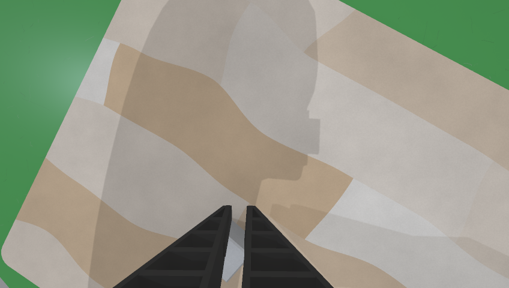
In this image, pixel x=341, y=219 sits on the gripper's right.
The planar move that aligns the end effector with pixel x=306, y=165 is 4.7 centimeters to the right and 1.9 centimeters up.
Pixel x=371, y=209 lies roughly 9.5 centimeters from the fingertips.
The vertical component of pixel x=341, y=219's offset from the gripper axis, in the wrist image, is 1.8 centimeters down.
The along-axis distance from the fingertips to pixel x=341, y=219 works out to 2.0 centimeters.
